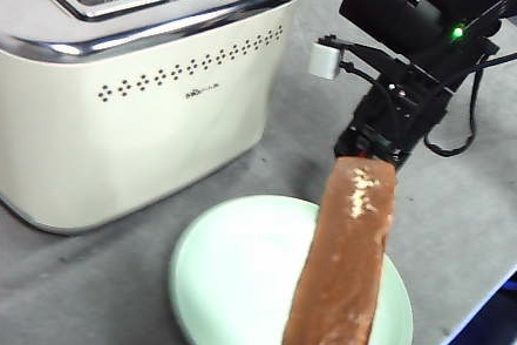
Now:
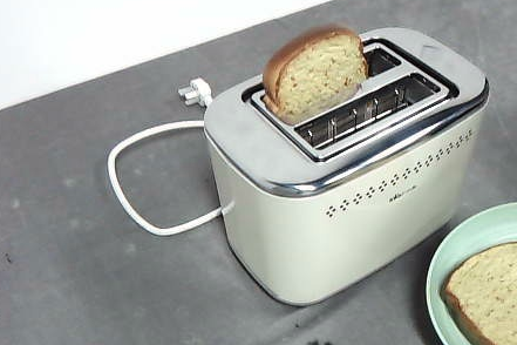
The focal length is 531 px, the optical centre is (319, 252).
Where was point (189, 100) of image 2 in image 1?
out of view
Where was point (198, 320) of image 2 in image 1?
out of view
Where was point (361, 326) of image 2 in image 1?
[150, 259]
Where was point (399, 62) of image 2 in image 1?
out of view
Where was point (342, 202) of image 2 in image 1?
[122, 83]
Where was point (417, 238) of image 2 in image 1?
[222, 157]
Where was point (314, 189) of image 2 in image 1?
[80, 54]
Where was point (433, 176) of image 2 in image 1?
[239, 75]
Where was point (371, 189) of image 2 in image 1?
[160, 73]
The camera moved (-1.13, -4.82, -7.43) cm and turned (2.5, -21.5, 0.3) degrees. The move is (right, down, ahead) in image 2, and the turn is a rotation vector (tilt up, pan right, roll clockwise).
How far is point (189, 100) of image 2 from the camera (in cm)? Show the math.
In image 1: out of view, so can't triangulate
Estimated depth ≈ 74.4 cm
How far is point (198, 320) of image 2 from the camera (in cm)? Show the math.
In image 1: out of view, so can't triangulate
Estimated depth ≈ 53.8 cm
